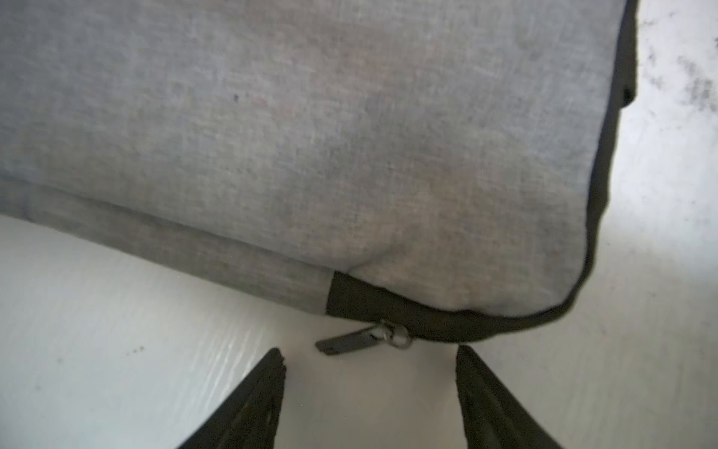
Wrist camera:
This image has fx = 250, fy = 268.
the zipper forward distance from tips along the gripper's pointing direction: 0.006 m
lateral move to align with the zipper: 0.010 m to the right
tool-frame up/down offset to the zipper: 0.010 m up
